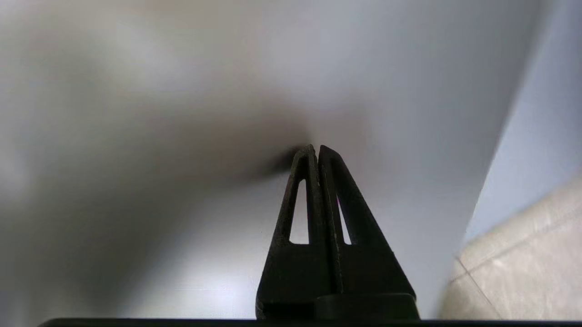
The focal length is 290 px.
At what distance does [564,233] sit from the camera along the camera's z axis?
0.842m

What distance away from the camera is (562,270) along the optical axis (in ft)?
2.685

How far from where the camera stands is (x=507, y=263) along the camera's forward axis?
904 millimetres

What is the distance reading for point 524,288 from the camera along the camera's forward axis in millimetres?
857

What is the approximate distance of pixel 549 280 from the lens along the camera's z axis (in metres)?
0.827

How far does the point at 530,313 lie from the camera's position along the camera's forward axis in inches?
32.65

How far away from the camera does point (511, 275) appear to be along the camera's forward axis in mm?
886

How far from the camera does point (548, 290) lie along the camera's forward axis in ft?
2.695

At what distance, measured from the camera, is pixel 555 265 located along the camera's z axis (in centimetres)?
83.0
